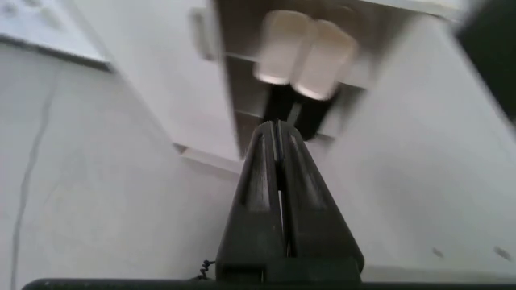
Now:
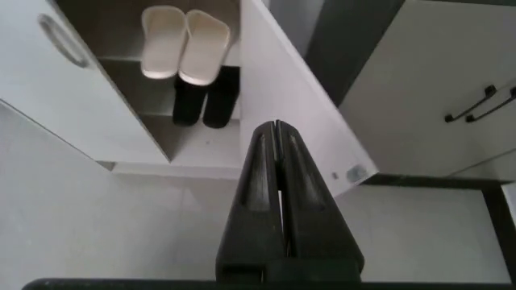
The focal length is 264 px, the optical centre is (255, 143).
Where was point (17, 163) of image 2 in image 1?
[104, 128]
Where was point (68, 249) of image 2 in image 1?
[130, 218]
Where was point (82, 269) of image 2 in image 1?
[137, 240]
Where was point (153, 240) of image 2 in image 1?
[205, 232]
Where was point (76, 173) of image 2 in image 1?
[150, 149]
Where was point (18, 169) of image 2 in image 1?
[104, 133]
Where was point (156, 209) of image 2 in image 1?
[214, 202]
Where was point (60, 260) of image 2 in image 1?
[121, 226]
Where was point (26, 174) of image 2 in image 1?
[109, 139]
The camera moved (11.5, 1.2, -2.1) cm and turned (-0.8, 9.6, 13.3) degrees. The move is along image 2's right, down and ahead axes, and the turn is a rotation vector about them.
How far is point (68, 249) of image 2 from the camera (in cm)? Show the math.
Match in image 1: (130, 218)
Lens distortion: small
Corrected for the turn = (130, 218) rotated by (0.8, -9.6, -13.3) degrees = (95, 255)
Parallax in x = 95 - 68 = 27 px
Pixels from centre = 95 - 255 = -160 px
Depth = (focal length × move right - pixels from centre × move ahead) / parallax = (264 × 11.5 - (-160) × (-2.1)) / 27 = (3036 - 336) / 27 = 2700 / 27 = 100.0 cm
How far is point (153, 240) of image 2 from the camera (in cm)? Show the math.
Match in image 1: (205, 232)
Lens distortion: small
Corrected for the turn = (205, 232) rotated by (0.8, -9.6, -13.3) degrees = (181, 246)
Parallax in x = 181 - 153 = 28 px
Pixels from centre = 181 - 255 = -74 px
Depth = (focal length × move right - pixels from centre × move ahead) / parallax = (264 × 11.5 - (-74) × (-2.1)) / 28 = (3036 - 155.4) / 28 = 2880.6 / 28 = 102.9 cm
